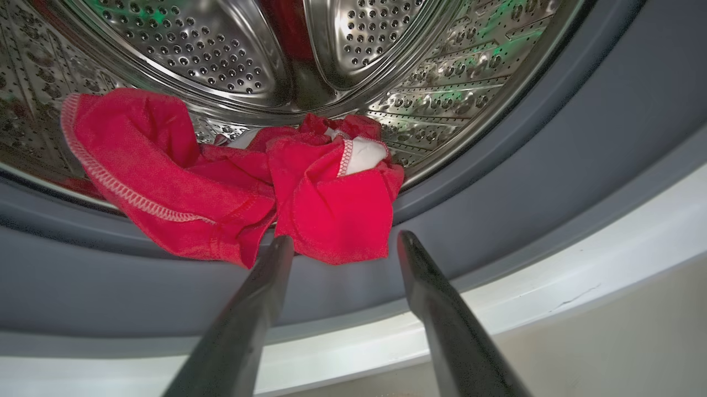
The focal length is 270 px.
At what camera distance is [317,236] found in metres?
0.161

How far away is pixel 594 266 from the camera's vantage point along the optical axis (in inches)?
6.07

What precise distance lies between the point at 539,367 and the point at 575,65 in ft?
0.615

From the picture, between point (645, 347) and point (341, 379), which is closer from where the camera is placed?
point (645, 347)

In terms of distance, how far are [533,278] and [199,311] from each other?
7.53 inches

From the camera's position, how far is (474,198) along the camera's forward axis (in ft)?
0.496

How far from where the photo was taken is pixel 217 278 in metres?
0.161

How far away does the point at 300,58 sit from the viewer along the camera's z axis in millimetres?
378

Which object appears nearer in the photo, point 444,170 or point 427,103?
point 444,170

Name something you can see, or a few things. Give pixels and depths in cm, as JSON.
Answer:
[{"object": "steel drum", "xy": [232, 49], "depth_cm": 35.0}, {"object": "red clothes", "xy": [331, 209], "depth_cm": 16.1}, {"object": "grey gasket", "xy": [525, 182], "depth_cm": 13.1}]

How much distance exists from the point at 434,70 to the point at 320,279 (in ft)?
1.010

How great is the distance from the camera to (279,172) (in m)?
0.179

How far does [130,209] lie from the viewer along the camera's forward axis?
140 mm

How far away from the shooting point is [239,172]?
0.604 feet

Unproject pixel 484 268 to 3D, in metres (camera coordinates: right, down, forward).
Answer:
(0.066, 0.038, 0.135)

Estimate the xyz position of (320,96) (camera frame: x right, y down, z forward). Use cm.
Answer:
(-5.1, -15.3, 43.2)

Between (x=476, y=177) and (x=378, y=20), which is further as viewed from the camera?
(x=378, y=20)

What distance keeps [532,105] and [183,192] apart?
0.192 m
